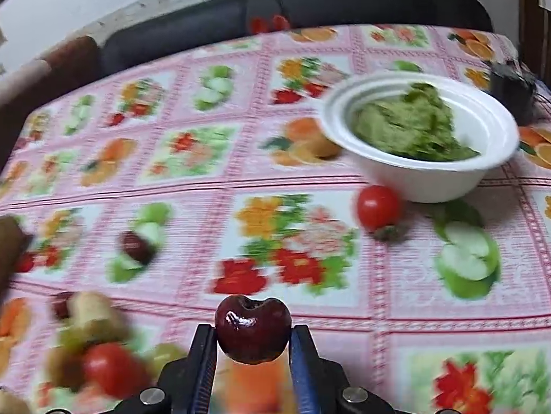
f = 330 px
Q: Tell me the width of the dark red cherry at x=253, y=330 in the real world. I need it in metres. Just the number.
A: 0.029
